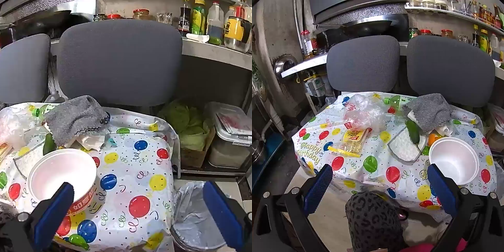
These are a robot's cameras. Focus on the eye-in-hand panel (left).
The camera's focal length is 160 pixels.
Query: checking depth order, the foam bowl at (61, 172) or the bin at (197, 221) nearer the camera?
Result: the foam bowl
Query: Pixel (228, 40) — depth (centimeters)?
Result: 43 centimeters
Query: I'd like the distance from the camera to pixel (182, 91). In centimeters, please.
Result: 94 centimeters
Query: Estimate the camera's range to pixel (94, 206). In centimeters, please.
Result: 29 centimeters
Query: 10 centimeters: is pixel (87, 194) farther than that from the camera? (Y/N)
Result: Y
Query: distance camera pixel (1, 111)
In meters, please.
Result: 0.43 meters
